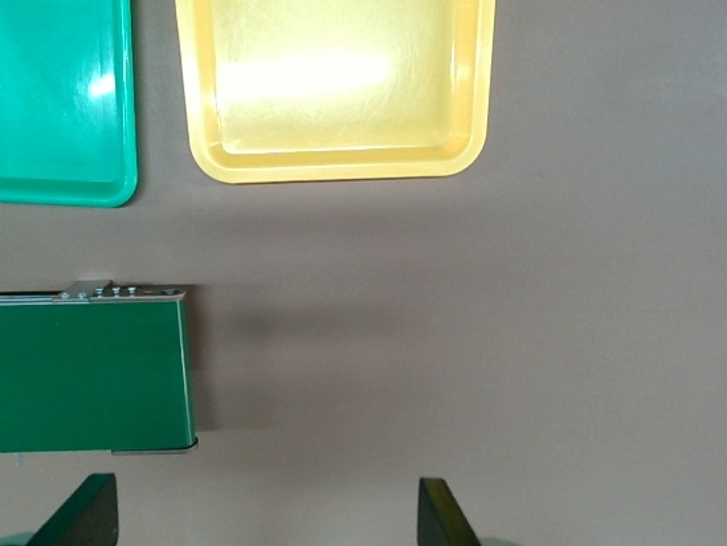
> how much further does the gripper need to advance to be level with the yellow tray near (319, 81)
Approx. 32.6 centimetres
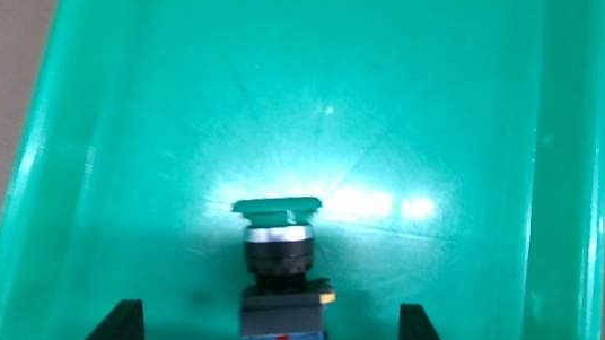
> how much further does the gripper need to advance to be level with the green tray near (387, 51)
Approx. 6.8 centimetres
